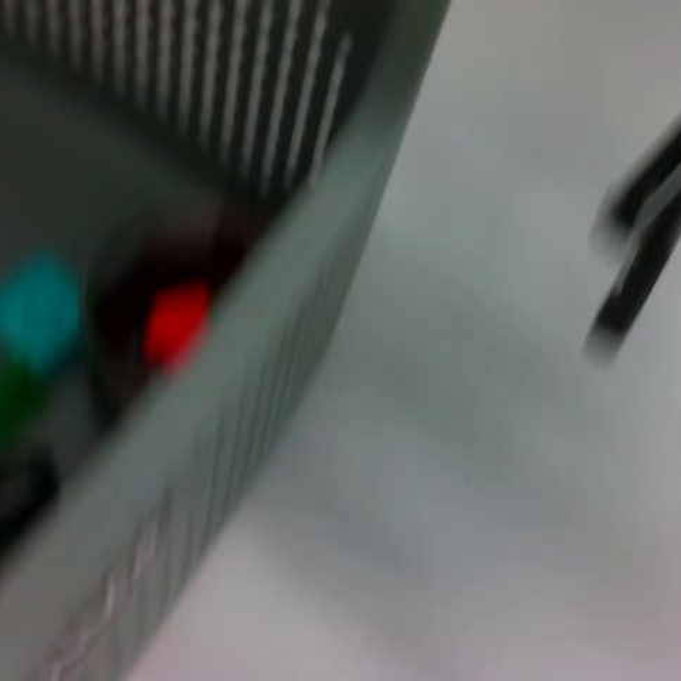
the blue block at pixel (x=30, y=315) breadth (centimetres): 3.9
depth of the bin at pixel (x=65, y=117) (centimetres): 37.2
